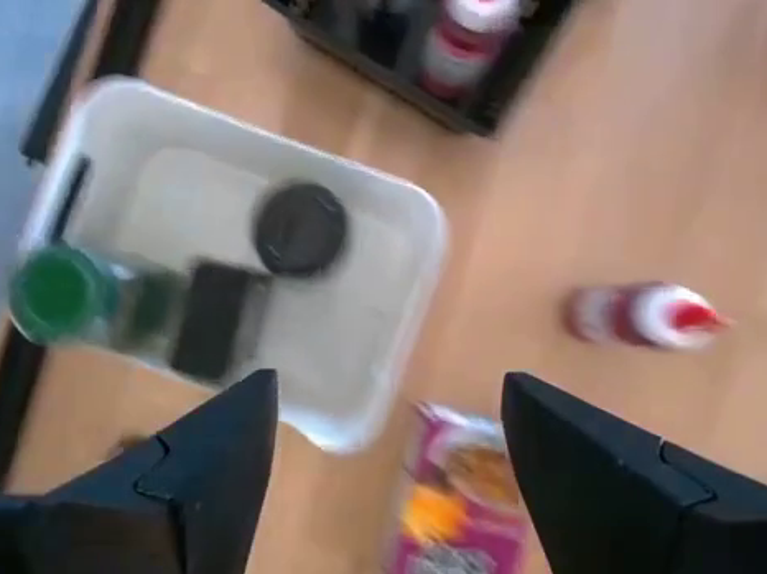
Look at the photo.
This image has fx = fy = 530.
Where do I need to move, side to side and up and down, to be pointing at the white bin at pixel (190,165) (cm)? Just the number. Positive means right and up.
-10.7, 2.1
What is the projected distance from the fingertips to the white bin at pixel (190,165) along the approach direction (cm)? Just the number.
25.4
